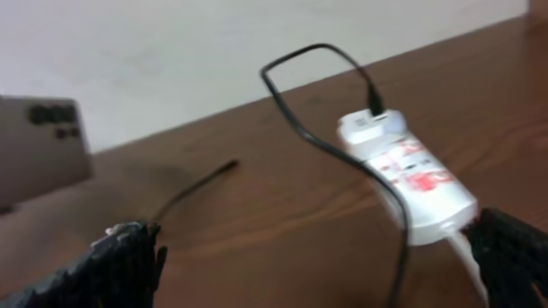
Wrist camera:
- Exercise: find the lateral displacement from the fingertips to the white adapter near <379, 140>.
- 77 millimeters right.
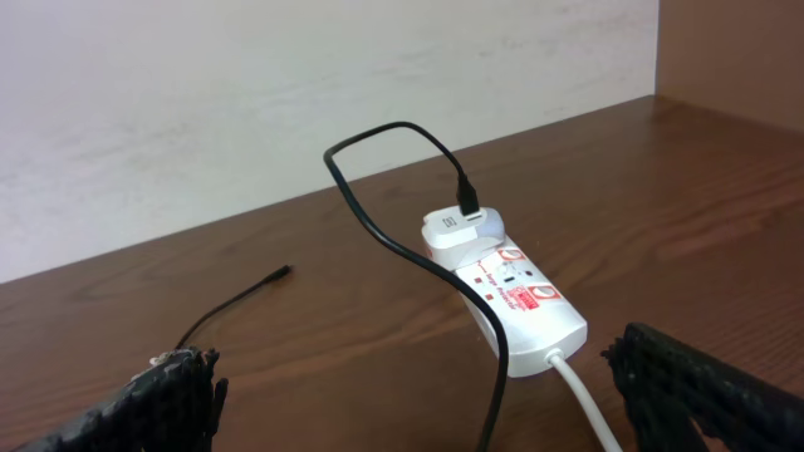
- Exercise: find the lateral displacement from the fingertips to the white adapter near <470, 245>.
- 59 millimeters right.
